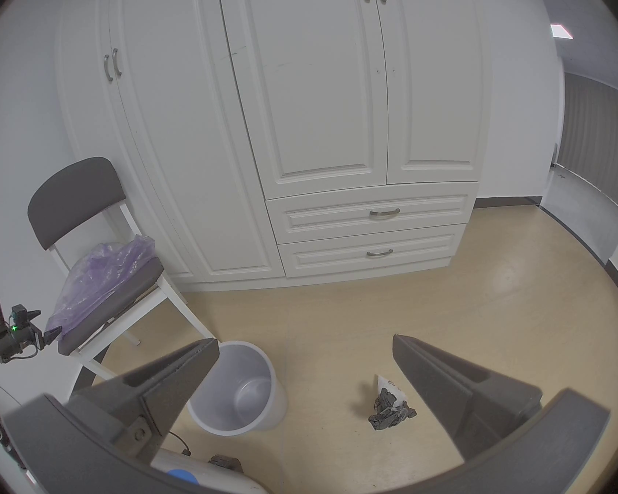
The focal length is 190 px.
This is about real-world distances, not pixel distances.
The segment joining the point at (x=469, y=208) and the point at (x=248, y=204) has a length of 845 mm.
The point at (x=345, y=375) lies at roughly 539 mm from the camera.
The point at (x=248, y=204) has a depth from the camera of 601 mm.
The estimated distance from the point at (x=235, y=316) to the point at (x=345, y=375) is 509 mm.
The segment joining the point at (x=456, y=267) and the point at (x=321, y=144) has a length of 866 mm.
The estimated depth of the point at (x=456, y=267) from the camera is 815 mm.
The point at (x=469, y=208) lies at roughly 619 mm from the camera.
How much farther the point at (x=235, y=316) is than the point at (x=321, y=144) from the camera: 275 mm.
